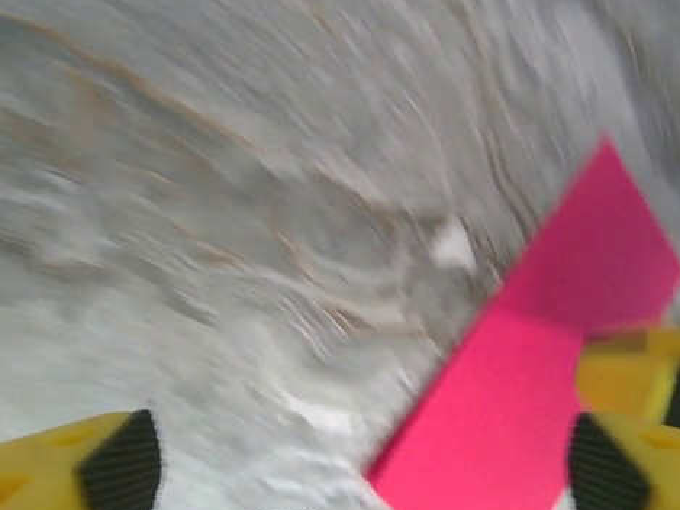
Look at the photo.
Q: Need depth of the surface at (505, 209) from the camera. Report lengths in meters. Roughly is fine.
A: 0.23 m
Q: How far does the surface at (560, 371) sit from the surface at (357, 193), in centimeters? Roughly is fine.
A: 13 cm
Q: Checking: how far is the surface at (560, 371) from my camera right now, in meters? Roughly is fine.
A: 0.25 m
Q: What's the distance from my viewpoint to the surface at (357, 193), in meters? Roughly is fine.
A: 0.19 m
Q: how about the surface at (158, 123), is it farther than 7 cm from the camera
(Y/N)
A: Y
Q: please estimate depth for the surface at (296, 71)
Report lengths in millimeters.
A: 180 mm
